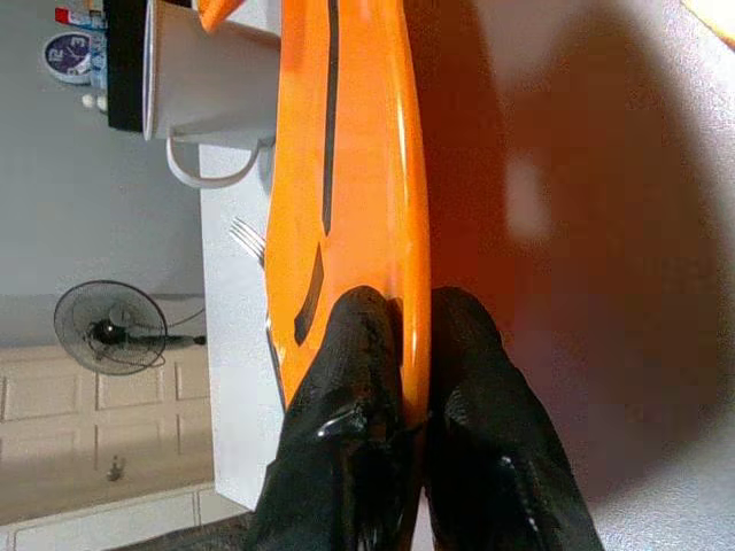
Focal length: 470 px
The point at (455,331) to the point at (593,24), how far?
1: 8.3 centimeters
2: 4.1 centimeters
1: 8.3 centimeters
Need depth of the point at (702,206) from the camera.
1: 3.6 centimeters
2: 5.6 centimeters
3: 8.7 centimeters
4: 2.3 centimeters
3: 8.7 centimeters
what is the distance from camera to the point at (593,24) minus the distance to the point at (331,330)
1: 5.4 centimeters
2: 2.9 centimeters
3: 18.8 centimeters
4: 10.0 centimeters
2: 2.9 centimeters
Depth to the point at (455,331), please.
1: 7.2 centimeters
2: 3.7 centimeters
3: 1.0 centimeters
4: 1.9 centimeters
1: 7.2 centimeters
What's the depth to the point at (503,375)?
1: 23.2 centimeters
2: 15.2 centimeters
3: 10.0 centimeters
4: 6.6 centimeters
4: 6.6 centimeters
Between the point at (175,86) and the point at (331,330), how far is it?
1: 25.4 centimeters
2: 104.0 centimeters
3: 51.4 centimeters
1: 25.4 centimeters
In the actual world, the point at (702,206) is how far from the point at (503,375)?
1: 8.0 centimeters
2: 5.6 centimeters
2: 5.6 centimeters
